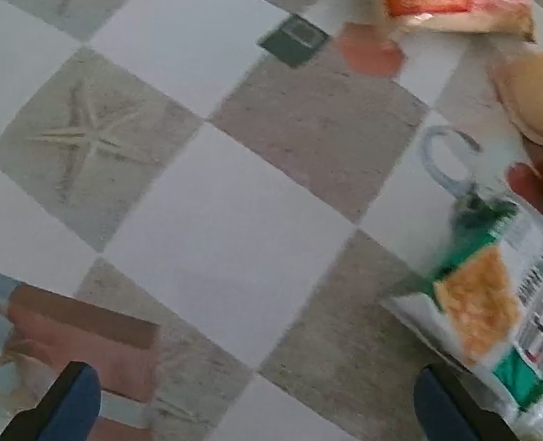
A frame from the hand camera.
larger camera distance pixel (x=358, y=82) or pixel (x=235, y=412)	Pixel (x=358, y=82).
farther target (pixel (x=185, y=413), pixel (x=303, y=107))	Pixel (x=303, y=107).
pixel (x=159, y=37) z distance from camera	6.2 inches.
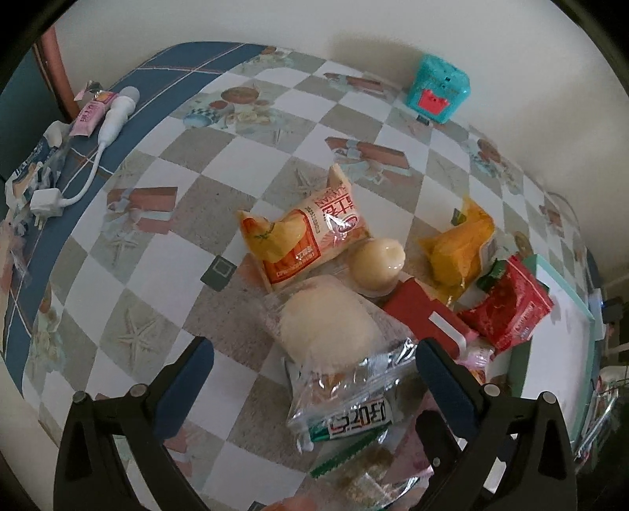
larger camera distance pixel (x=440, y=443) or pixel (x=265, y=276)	Pixel (x=265, y=276).
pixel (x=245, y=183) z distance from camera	7.9 inches.
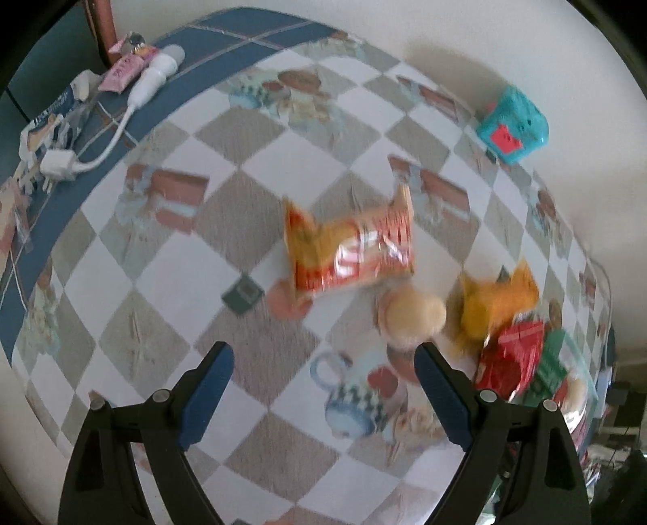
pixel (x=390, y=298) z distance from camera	7.0 inches.
